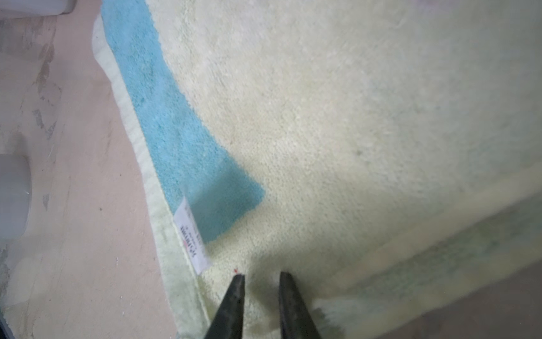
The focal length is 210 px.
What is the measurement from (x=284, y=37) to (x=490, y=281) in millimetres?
110

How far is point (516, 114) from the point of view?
0.219 ft

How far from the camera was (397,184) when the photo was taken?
0.247 feet

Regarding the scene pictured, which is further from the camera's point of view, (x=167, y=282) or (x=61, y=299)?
(x=61, y=299)

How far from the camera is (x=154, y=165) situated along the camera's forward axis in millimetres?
137

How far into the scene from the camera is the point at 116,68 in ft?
0.523

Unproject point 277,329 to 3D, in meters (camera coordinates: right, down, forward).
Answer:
(0.002, 0.065, 0.095)

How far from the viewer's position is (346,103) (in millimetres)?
83

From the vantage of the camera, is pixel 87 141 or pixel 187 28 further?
pixel 87 141

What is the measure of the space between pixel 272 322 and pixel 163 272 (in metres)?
0.081

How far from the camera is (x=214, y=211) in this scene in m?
0.111

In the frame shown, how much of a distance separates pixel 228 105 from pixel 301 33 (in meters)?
0.044

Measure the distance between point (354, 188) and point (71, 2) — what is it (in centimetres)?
30.5

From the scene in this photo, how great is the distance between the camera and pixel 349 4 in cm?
8.4

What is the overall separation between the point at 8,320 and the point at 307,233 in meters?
0.427

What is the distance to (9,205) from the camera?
0.749 feet

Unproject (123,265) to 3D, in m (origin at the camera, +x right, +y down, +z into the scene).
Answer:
(-0.110, 0.067, 0.157)

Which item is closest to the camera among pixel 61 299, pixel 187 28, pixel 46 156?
pixel 187 28

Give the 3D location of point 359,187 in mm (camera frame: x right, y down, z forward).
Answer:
(32, 6, 80)

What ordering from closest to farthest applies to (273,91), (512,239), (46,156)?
(512,239)
(273,91)
(46,156)

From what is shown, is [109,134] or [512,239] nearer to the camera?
[512,239]

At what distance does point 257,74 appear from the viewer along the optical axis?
0.098m

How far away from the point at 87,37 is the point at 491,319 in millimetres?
312
